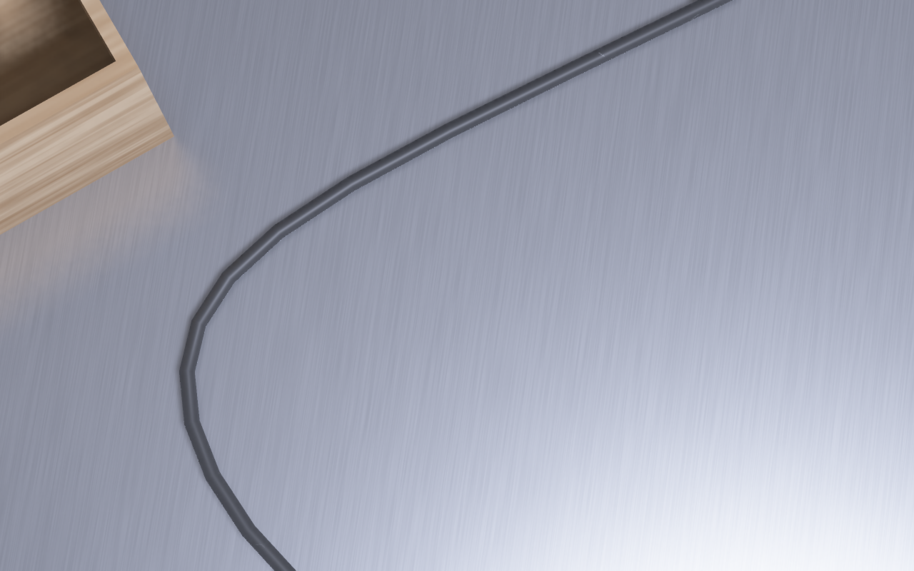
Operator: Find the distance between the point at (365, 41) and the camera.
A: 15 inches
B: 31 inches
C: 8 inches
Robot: B
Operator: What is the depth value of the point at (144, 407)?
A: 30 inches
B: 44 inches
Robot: A
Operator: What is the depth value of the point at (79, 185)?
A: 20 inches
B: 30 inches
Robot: B
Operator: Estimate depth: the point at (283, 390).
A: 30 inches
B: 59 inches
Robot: A
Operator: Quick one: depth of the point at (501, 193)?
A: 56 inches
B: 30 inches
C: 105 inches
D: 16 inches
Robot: B
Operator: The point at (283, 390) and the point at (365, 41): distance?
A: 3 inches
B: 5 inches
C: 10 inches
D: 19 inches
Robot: B
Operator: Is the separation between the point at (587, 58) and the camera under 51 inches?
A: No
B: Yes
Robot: B
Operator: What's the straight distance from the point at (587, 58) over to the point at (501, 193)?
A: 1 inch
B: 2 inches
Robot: B
